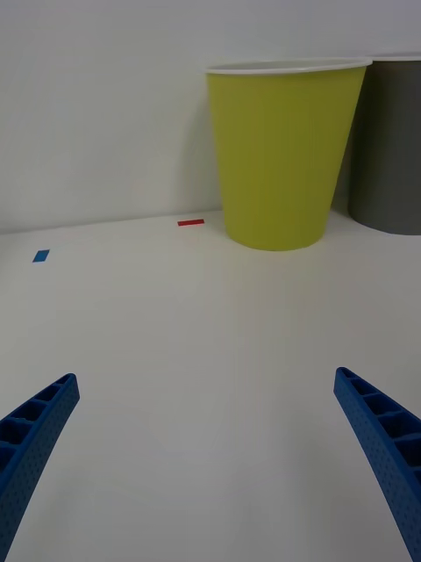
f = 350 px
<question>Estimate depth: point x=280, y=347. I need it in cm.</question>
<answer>Approximately 34.1 centimeters</answer>
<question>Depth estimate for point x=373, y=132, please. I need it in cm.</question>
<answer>Approximately 47.6 centimeters</answer>
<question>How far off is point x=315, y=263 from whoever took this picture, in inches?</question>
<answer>Approximately 18.4 inches</answer>
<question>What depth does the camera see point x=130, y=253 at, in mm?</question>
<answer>Approximately 519 millimeters</answer>
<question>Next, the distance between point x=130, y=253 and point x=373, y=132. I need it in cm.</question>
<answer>Approximately 38.7 centimeters</answer>
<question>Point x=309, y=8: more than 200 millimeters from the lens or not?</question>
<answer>Yep</answer>
